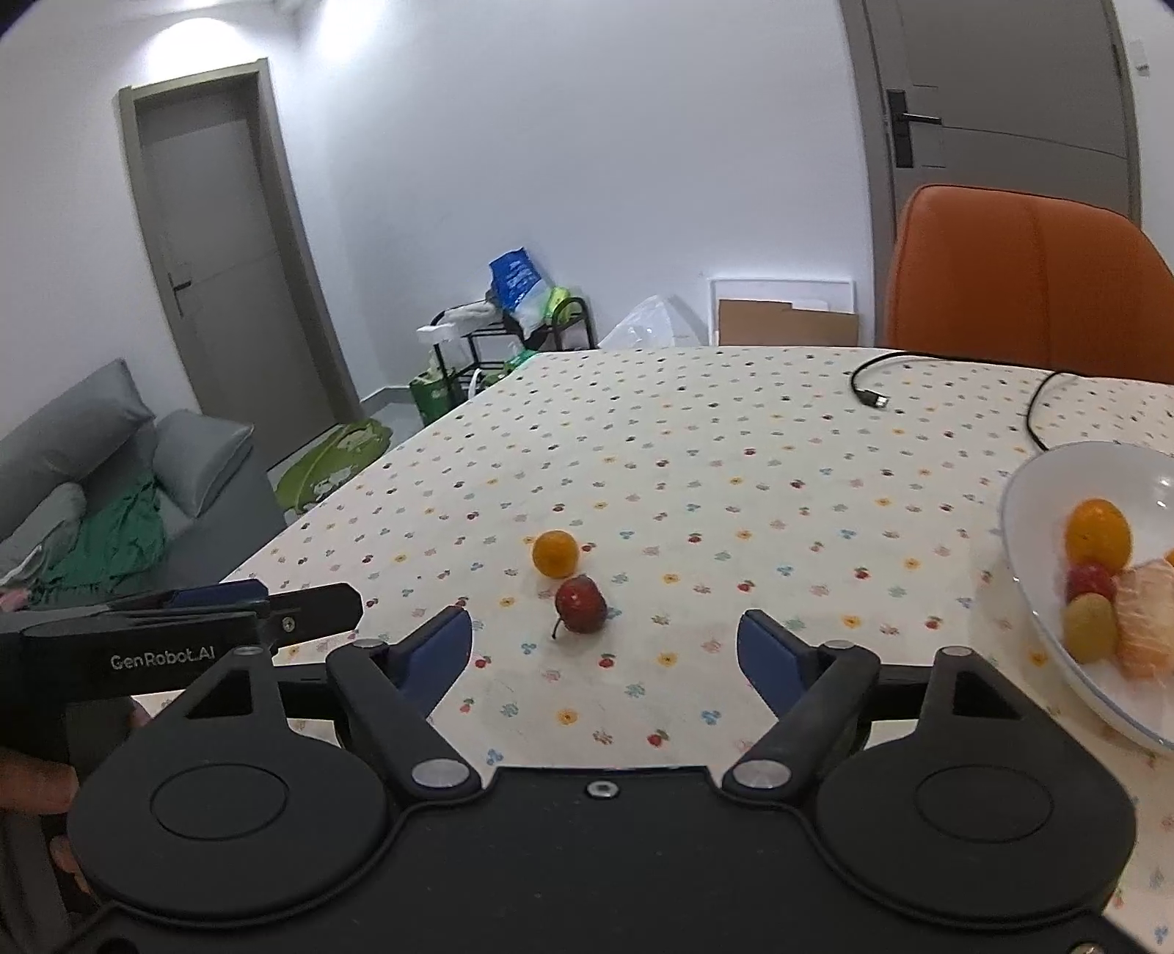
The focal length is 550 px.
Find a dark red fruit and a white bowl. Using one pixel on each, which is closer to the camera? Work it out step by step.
Dark red fruit: pixel (580, 604), depth ≈ 22.8 cm
White bowl: pixel (1029, 518), depth ≈ 19.5 cm
Compare the depths: 19.5 < 22.8
Closer: white bowl
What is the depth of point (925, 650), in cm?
18.8
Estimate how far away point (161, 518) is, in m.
1.23
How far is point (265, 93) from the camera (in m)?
1.75
